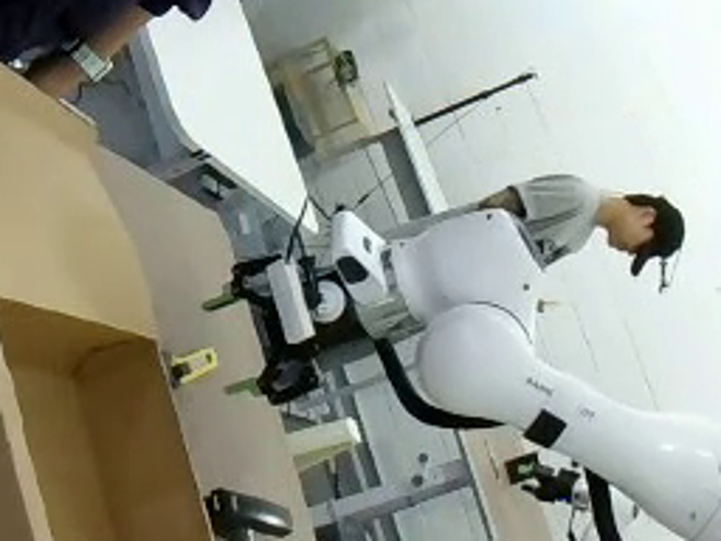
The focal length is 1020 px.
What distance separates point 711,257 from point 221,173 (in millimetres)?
2996

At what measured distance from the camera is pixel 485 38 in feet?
14.436

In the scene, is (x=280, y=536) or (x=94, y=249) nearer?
(x=94, y=249)

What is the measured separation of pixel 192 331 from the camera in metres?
1.097

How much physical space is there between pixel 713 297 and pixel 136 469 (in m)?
3.515

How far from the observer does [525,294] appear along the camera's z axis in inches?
37.46

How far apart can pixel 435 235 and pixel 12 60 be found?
430 mm

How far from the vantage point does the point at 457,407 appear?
3.065ft

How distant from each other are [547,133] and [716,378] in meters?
1.221

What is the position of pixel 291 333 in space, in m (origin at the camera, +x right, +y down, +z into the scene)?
(-0.063, 0.058, 0.935)

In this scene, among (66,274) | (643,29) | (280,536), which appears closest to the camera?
(66,274)

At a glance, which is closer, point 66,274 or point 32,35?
point 66,274

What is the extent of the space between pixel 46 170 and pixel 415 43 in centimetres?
387.9

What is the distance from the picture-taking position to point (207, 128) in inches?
55.53

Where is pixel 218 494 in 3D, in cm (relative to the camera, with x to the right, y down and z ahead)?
(-13.3, 21.2, 94.6)

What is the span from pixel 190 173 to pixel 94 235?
69.2 cm

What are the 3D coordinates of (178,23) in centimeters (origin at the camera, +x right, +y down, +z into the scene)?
(-26.2, -36.9, 147.5)

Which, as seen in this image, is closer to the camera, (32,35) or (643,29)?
(32,35)

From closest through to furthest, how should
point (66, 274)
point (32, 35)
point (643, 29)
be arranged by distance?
point (66, 274)
point (32, 35)
point (643, 29)

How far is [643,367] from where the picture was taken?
12.970 feet

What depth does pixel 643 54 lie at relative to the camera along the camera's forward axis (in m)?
4.189

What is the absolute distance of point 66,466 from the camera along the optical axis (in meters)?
0.757

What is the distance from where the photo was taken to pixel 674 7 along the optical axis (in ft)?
13.714
